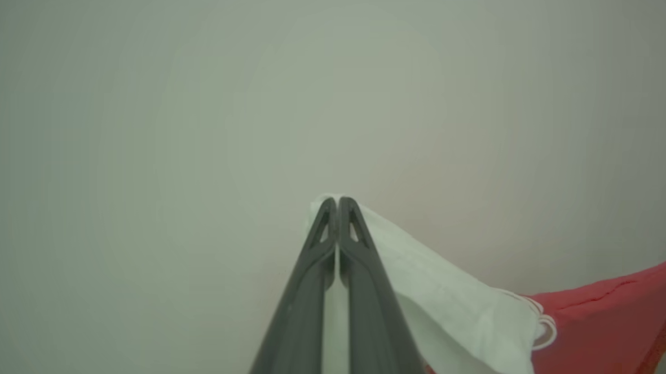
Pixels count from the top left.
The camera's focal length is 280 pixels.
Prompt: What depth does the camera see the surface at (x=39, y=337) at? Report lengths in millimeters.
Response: 243 mm

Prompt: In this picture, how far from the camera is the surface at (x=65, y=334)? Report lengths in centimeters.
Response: 25.1 cm

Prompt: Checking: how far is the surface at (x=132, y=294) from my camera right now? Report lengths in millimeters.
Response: 271 mm

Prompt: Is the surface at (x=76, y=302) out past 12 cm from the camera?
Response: yep

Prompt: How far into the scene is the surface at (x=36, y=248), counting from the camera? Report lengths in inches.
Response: 9.4 in

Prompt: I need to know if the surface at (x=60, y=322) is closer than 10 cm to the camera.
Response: nope

